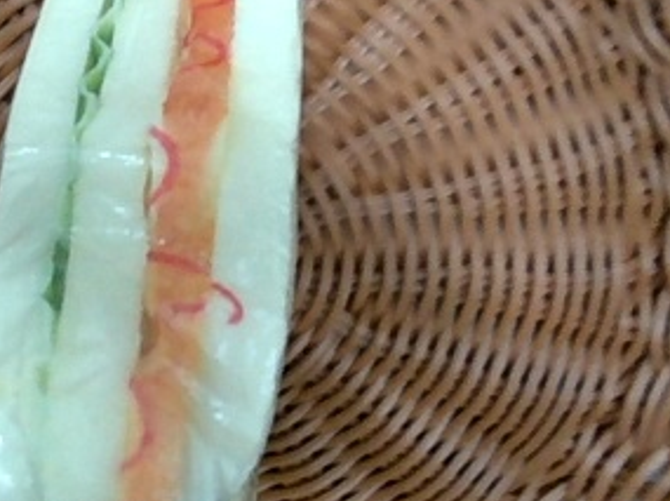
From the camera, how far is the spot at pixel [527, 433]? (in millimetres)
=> That's 234 millimeters.
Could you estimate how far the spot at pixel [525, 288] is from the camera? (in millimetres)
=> About 223 millimeters.
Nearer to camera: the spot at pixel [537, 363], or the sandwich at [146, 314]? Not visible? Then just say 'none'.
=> The sandwich at [146, 314] sits closer.
